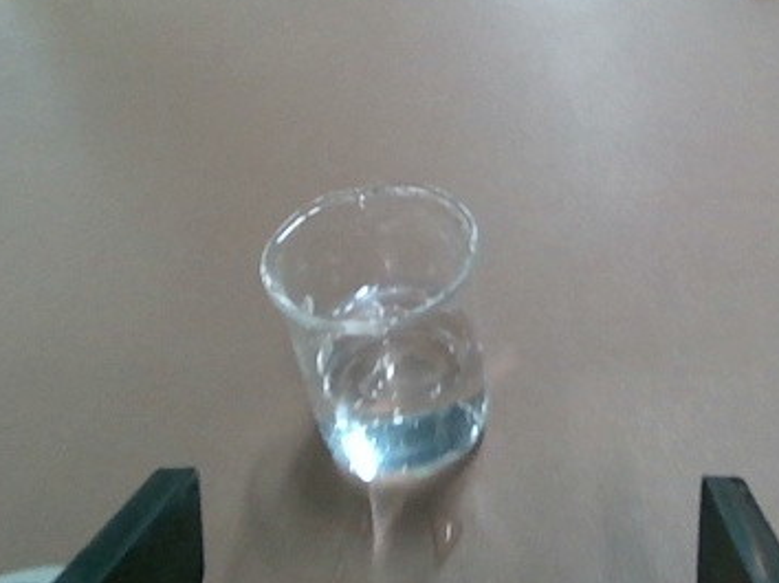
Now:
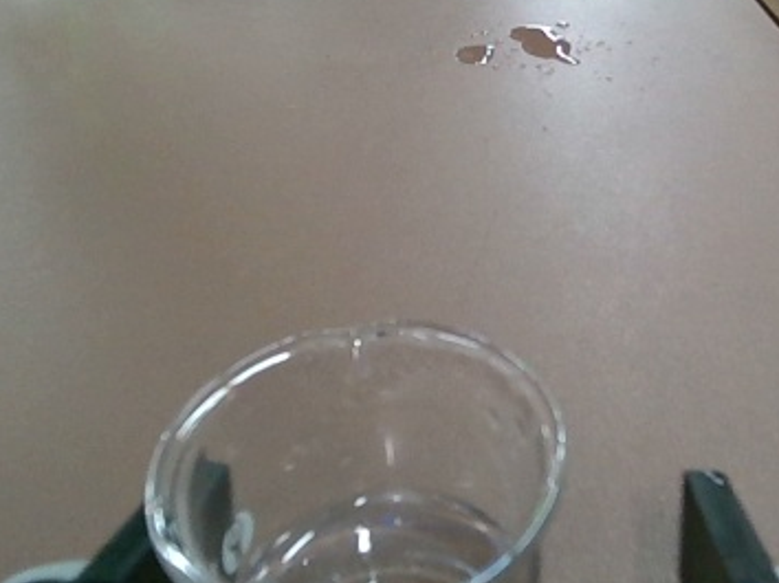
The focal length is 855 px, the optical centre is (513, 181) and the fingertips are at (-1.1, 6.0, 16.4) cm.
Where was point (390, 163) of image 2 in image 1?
[371, 67]
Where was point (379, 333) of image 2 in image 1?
[375, 198]
